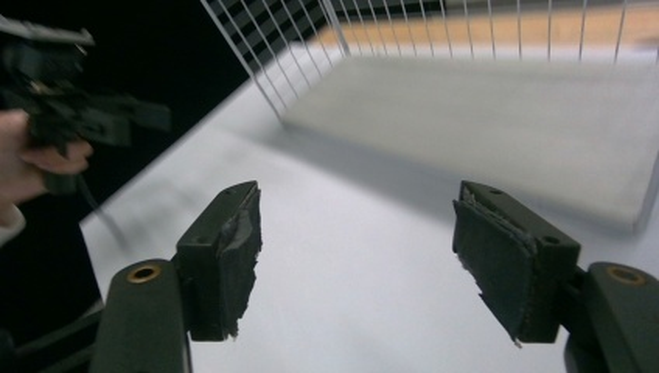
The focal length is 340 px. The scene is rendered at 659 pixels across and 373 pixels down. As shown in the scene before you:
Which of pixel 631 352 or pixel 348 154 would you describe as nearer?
pixel 631 352

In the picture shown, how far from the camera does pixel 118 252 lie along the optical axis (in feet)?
1.451

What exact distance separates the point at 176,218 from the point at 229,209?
39.8 centimetres

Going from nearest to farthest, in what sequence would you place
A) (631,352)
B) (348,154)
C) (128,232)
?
1. (631,352)
2. (348,154)
3. (128,232)

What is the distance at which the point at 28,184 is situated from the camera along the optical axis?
34.4 cm

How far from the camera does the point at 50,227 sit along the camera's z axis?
1091 millimetres

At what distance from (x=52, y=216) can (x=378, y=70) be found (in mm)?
1181

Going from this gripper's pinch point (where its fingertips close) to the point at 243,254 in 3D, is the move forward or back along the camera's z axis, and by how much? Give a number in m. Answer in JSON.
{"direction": "back", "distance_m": 0.029}

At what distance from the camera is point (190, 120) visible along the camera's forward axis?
1.187m

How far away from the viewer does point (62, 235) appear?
3.680 ft

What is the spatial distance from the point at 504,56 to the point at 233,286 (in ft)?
1.223

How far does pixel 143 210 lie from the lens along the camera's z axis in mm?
491

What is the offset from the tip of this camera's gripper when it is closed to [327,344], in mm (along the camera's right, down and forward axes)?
(-10, 109, 133)

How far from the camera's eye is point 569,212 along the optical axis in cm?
22.3

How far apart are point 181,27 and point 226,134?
73.5 cm

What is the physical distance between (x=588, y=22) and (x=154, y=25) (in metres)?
1.096

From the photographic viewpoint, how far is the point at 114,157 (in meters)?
1.123

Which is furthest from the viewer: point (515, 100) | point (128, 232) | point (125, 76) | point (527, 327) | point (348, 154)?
point (125, 76)

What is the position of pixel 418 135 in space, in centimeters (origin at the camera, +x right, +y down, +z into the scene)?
(8.7, -4.8, 32.6)

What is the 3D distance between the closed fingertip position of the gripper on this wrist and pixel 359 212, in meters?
0.206

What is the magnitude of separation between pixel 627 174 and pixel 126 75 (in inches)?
47.14

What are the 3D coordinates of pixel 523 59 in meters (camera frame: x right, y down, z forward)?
(0.192, -0.125, 0.332)

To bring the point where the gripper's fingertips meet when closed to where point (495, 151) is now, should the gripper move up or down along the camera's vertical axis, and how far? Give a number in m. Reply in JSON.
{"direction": "up", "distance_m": 0.035}

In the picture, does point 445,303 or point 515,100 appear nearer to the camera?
point 445,303

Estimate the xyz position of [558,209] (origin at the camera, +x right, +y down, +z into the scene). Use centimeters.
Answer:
(15.6, 1.6, 22.7)

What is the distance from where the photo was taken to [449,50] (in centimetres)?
39.7

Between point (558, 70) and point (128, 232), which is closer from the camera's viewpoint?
point (558, 70)
